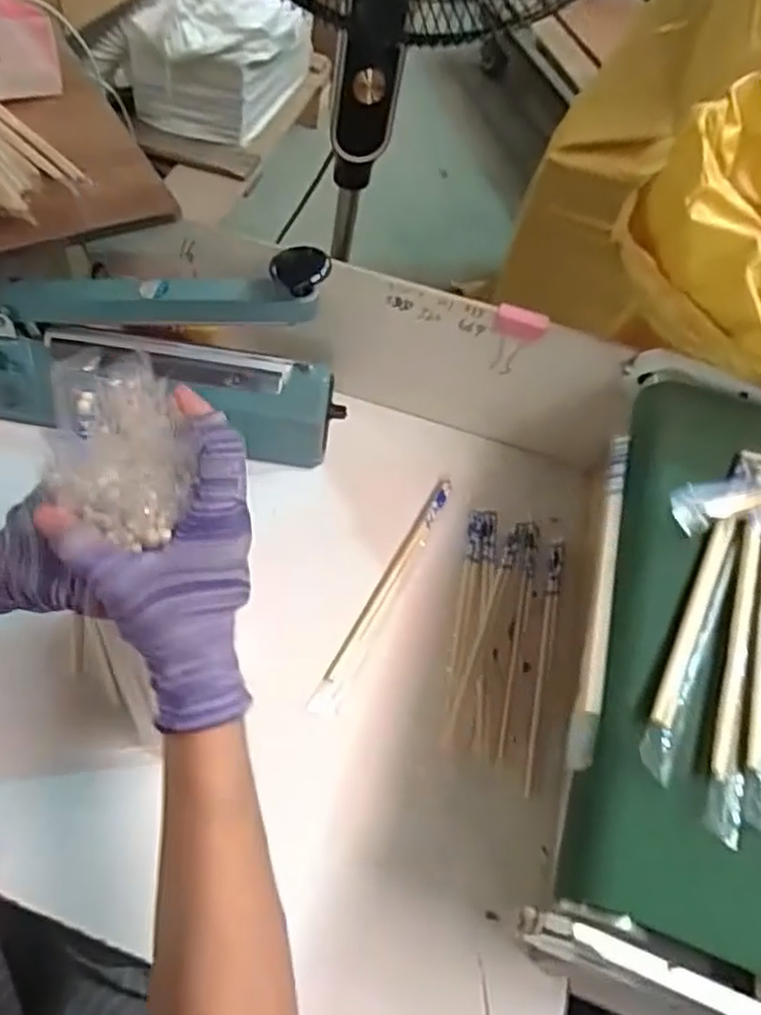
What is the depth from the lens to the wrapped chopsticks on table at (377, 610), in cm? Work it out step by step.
Edge pixels: (450, 481), (315, 714)
Real span parallel to the image plane ~ 22.4 cm
Span in pixels = sqrt((450 - 315)**2 + (714 - 481)**2) = 269 px
Focal length ~ 710 px
Distance = focal length * real span / span in pixels = 710 * 22.4 / 269 = 59.1 cm
